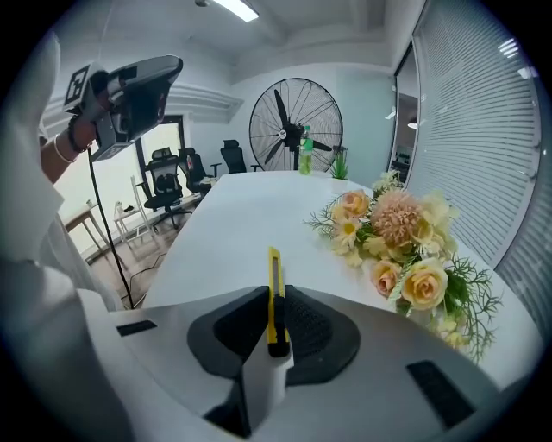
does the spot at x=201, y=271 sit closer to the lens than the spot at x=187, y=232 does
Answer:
Yes
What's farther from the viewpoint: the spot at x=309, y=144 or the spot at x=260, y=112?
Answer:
The spot at x=260, y=112
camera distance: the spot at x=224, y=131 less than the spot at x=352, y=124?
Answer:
No
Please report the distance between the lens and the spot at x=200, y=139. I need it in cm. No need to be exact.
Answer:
214 cm
